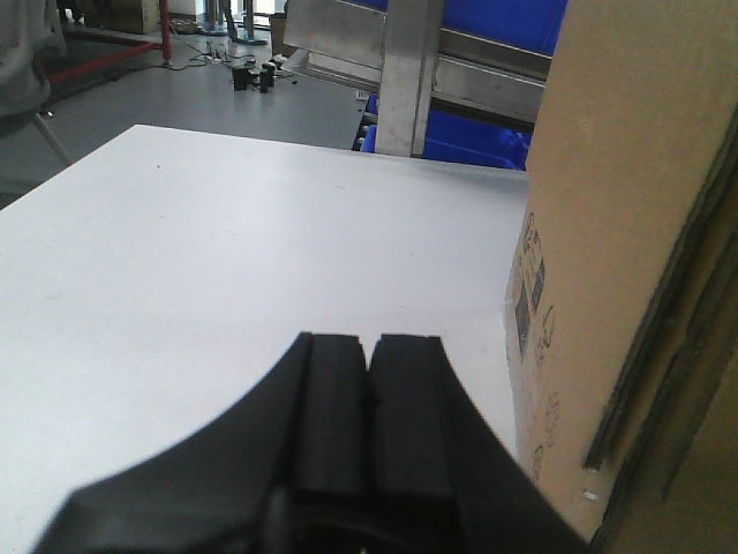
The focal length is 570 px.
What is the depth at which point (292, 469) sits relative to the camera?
0.240ft

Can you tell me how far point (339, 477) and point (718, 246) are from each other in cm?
10.6

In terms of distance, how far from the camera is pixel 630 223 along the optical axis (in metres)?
0.170

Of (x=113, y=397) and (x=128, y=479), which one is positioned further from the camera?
(x=113, y=397)

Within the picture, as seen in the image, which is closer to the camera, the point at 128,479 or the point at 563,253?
the point at 128,479

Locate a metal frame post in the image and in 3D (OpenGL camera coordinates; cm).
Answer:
(409, 69), at (6.8, 22.4, -70.1)

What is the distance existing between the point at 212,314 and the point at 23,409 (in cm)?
13.0

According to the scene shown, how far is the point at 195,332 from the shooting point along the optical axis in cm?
38.8

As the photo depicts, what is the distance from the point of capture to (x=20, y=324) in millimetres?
377

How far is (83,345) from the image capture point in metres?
0.365

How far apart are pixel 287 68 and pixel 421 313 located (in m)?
0.414

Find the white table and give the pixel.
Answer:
(232, 255)

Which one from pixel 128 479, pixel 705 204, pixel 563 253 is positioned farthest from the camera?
pixel 563 253

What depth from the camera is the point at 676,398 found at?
145 millimetres

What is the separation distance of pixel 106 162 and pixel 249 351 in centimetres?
36.3

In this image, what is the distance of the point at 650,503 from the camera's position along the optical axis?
155 mm

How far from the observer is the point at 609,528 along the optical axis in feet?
0.546

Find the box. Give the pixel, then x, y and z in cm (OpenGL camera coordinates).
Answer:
(634,231), at (8.1, 0.6, -16.5)

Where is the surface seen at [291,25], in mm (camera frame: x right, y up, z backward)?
(-79, 280, -707)

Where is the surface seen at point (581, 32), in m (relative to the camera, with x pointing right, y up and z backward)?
(0.105, 0.102, -0.265)
